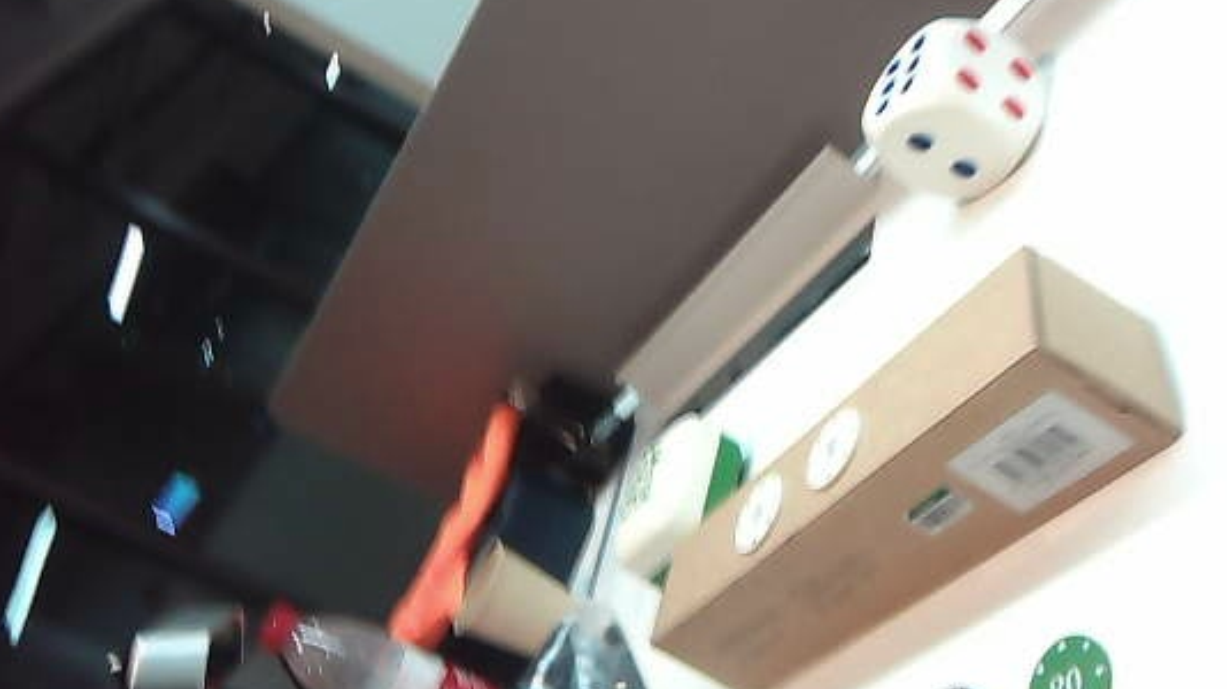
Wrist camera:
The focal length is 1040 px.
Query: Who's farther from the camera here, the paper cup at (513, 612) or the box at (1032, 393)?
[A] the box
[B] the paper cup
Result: [B] the paper cup
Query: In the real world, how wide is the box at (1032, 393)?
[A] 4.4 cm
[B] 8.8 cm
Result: [B] 8.8 cm
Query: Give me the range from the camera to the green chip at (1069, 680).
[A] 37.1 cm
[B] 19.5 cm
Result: [A] 37.1 cm
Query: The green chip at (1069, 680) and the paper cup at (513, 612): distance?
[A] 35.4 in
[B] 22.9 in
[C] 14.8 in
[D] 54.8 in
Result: [B] 22.9 in
